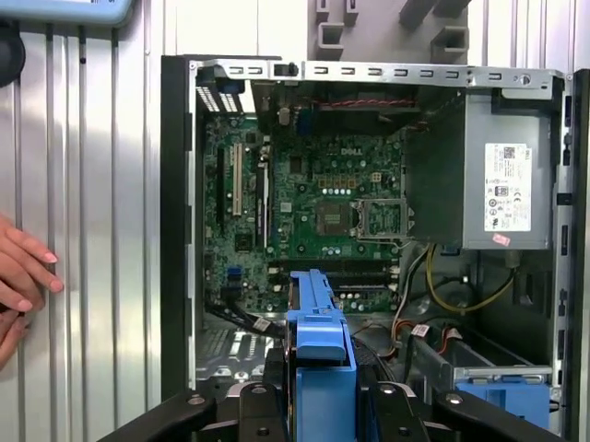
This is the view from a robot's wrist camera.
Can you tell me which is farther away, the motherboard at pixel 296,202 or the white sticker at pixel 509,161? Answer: motherboard
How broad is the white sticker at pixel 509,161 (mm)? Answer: 42
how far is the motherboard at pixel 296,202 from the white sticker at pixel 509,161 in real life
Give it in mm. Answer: 231
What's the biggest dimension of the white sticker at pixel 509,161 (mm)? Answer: 77
